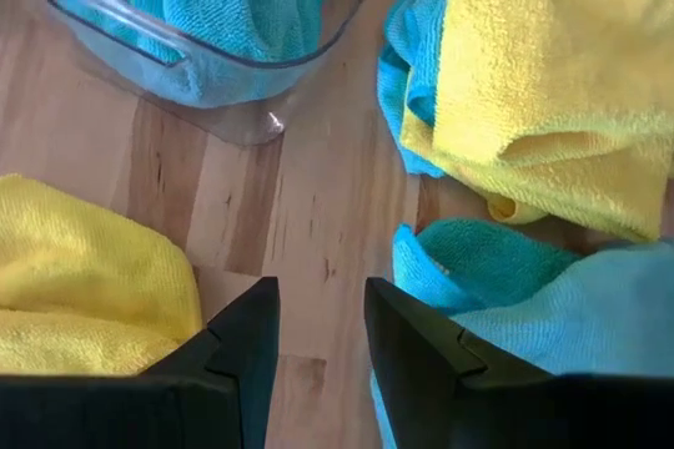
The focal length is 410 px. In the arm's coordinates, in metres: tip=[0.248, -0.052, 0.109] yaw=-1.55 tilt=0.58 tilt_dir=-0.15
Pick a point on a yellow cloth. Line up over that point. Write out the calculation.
Yellow cloth: at (46, 288)
Where the gripper would land: (285, 309)
Gap right in the picture ≈ -0.117 m
Gap up in the picture ≈ 0.008 m
Picture right, in the arm's axes = (cos(yaw), sin(yaw)) = (cos(-1.55), sin(-1.55)) = (0.021, -1.000)
Picture up, in the arm's axes = (-sin(yaw), cos(yaw)) = (1.000, 0.021)
Move = gap right × picture right + gap up × picture up = -0.117 × (0.021, -1.000) + 0.008 × (1.000, 0.021) = (0.006, 0.117) m
New position = tip + move = (0.248, -0.052) + (0.006, 0.117) = (0.254, 0.065) m
Length of the move = √(0.006² + 0.117²) = 0.117 m
Lined up to begin with (within 0.02 m)? 0.117 ≥ 0.02, so no
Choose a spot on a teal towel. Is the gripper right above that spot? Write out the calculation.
Teal towel: at (263, 30)
Where the gripper would land: (285, 309)
Gap right in the picture ≈ -0.016 m
Gap up in the picture ≈ 0.135 m
Picture right, in the arm's axes = (cos(yaw), sin(yaw)) = (cos(-1.55), sin(-1.55)) = (0.021, -1.000)
Picture up, in the arm's axes = (-sin(yaw), cos(yaw)) = (1.000, 0.021)
Move = gap right × picture right + gap up × picture up = -0.016 × (0.021, -1.000) + 0.135 × (1.000, 0.021) = (0.135, 0.019) m
New position = tip + move = (0.248, -0.052) + (0.135, 0.019) = (0.383, -0.033) m
Length of the move = √(0.135² + 0.019²) = 0.136 m
Lined up (within 0.02 m)? 0.136 ≥ 0.02, so no
